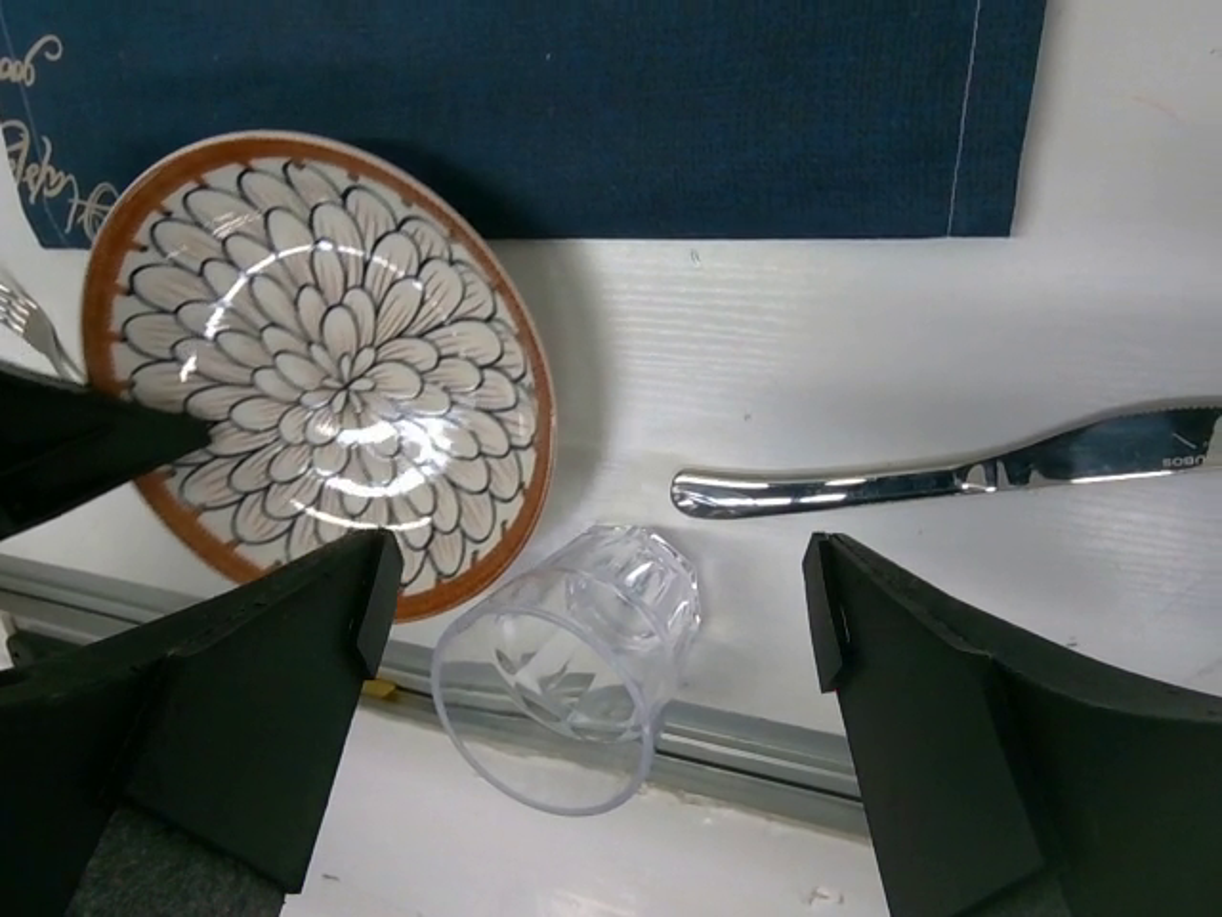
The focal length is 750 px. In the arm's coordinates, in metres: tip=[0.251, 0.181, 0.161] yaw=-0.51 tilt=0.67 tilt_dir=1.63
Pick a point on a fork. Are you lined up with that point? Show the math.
Fork: pixel (23, 316)
Where the gripper would land if lowered vertically: (769, 389)
Error right in the picture ≈ -0.418 m
Error up in the picture ≈ 0.008 m
Picture right, in the arm's axes = (cos(yaw), sin(yaw)) = (cos(-0.51), sin(-0.51)) = (0.873, -0.488)
Picture up, in the arm's axes = (-sin(yaw), cos(yaw)) = (0.488, 0.873)
Move = error right × picture right + error up × picture up = -0.418 × (0.873, -0.488) + 0.008 × (0.488, 0.873) = (-0.361, 0.211) m
New position = tip + move = (0.251, 0.181) + (-0.361, 0.211) = (-0.110, 0.392) m
Length of the move = √((-0.361)² + 0.211²) = 0.418 m
Lined up (within 0.02 m)? 0.418 ≥ 0.02, so no
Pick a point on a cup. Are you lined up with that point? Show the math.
Cup: pixel (558, 673)
Where the gripper would land if lowered vertically: (769, 389)
Error right in the picture ≈ -0.080 m
Error up in the picture ≈ -0.129 m
Picture right, in the arm's axes = (cos(yaw), sin(yaw)) = (cos(-0.51), sin(-0.51)) = (0.873, -0.488)
Picture up, in the arm's axes = (-sin(yaw), cos(yaw)) = (0.488, 0.873)
Move = error right × picture right + error up × picture up = -0.080 × (0.873, -0.488) + (-0.129) × (0.488, 0.873) = (-0.133, -0.074) m
New position = tip + move = (0.251, 0.181) + (-0.133, -0.074) = (0.118, 0.107) m
Length of the move = √((-0.133)² + (-0.074)²) = 0.152 m
Lined up (within 0.02 m)? 0.152 ≥ 0.02, so no
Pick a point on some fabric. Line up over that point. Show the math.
Fabric: pixel (596, 119)
Where the gripper would land if lowered vertically: (769, 389)
Error right in the picture ≈ -0.065 m
Error up in the picture ≈ 0.094 m
Picture right, in the arm's axes = (cos(yaw), sin(yaw)) = (cos(-0.51), sin(-0.51)) = (0.873, -0.488)
Picture up, in the arm's axes = (-sin(yaw), cos(yaw)) = (0.488, 0.873)
Move = error right × picture right + error up × picture up = -0.065 × (0.873, -0.488) + 0.094 × (0.488, 0.873) = (-0.011, 0.114) m
New position = tip + move = (0.251, 0.181) + (-0.011, 0.114) = (0.240, 0.295) m
Length of the move = √((-0.011)² + 0.114²) = 0.115 m
Lined up already (within 0.02 m)? 0.115 ≥ 0.02, so no
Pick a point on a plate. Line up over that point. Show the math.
Plate: pixel (287, 295)
Where the gripper would land if lowered vertically: (769, 389)
Error right in the picture ≈ -0.201 m
Error up in the picture ≈ 0.030 m
Picture right, in the arm's axes = (cos(yaw), sin(yaw)) = (cos(-0.51), sin(-0.51)) = (0.873, -0.488)
Picture up, in the arm's axes = (-sin(yaw), cos(yaw)) = (0.488, 0.873)
Move = error right × picture right + error up × picture up = -0.201 × (0.873, -0.488) + 0.030 × (0.488, 0.873) = (-0.161, 0.124) m
New position = tip + move = (0.251, 0.181) + (-0.161, 0.124) = (0.090, 0.305) m
Length of the move = √((-0.161)² + 0.124²) = 0.203 m
Lined up already (within 0.02 m)? 0.203 ≥ 0.02, so no
